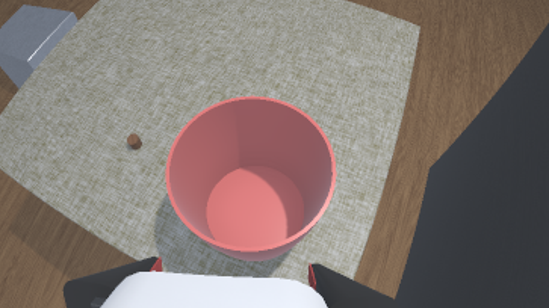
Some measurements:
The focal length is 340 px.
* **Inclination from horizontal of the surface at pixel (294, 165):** 83 deg
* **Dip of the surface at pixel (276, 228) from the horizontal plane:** 0 deg
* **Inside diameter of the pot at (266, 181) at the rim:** 8.0 inches
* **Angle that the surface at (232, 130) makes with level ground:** 85 deg
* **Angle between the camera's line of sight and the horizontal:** 62 deg
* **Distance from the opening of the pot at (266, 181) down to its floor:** 7.0 inches
